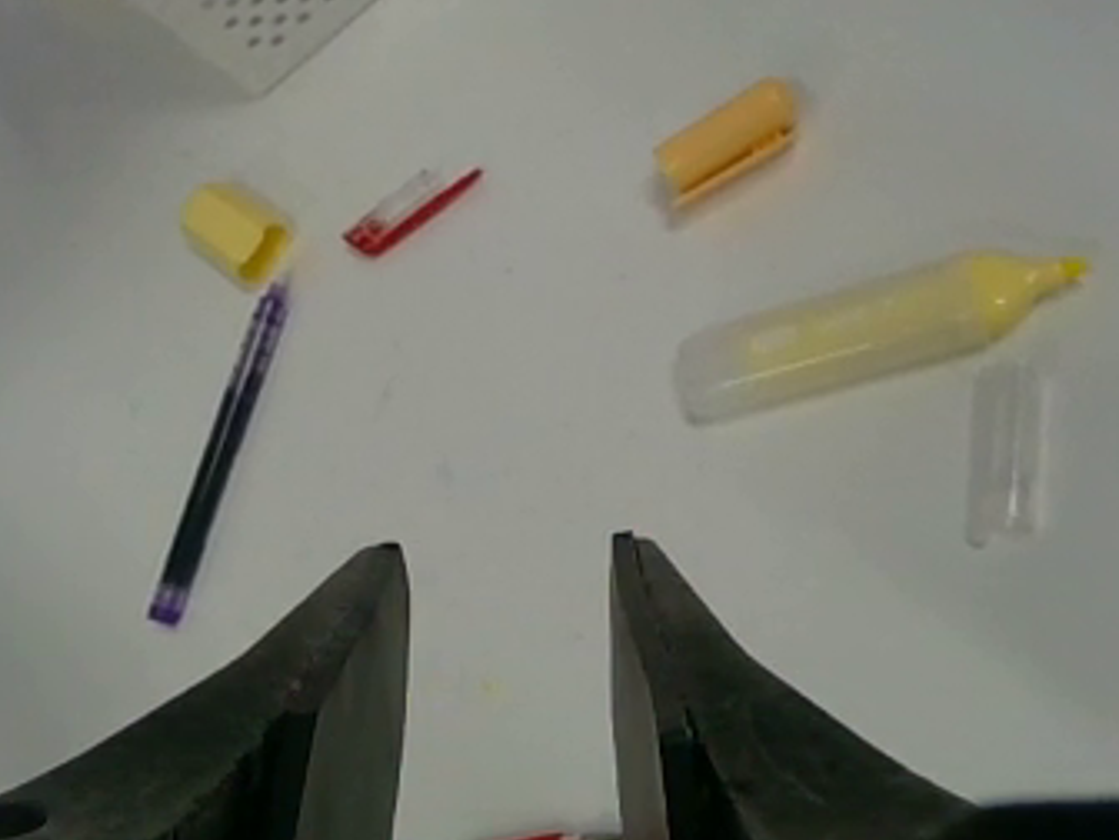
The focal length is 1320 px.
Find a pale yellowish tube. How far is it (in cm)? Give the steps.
Location: (950, 308)
Edge pixels: (677, 388), (1085, 267)
Size in the image = √((1085 - 677)² + (388 - 267)²) = 426 px
Physical size ≈ 10.6 cm
Depth = focal length × physical size / size in the image = 1320 × 10.6 / 426 = 32.8 cm
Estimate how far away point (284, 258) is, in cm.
44.2
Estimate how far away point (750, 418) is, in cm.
34.6
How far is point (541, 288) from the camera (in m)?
0.39
